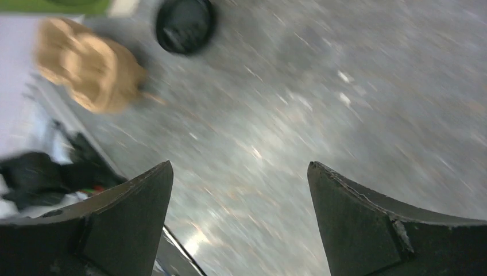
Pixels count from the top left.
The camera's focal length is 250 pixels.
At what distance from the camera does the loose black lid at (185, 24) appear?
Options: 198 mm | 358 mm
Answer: 358 mm
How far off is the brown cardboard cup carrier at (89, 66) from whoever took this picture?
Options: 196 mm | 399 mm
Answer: 399 mm
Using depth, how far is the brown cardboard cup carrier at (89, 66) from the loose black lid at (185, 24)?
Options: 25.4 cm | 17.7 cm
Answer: 17.7 cm
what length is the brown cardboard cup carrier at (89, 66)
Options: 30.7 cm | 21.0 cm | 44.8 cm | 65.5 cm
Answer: 21.0 cm
